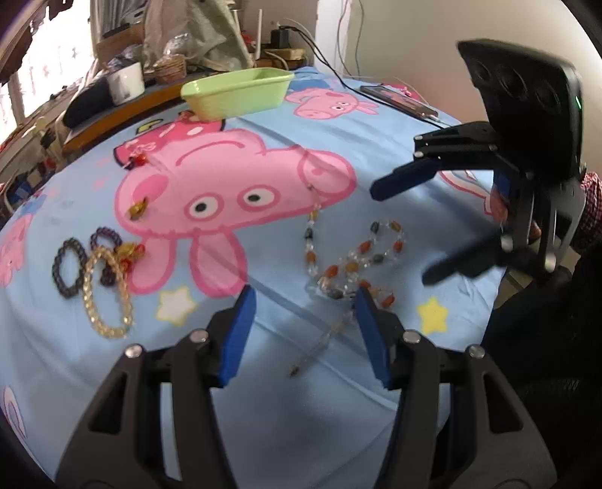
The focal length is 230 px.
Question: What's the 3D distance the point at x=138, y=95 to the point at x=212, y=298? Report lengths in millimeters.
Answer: 531 mm

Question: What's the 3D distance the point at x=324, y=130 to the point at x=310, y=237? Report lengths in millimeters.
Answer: 171 mm

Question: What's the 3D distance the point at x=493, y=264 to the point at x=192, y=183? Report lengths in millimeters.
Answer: 236 mm

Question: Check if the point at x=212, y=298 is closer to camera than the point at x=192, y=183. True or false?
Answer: True

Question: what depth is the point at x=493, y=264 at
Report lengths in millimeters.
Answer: 90 mm

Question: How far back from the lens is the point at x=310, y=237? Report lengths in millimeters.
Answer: 159 mm

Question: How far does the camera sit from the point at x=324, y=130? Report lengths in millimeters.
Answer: 265 mm

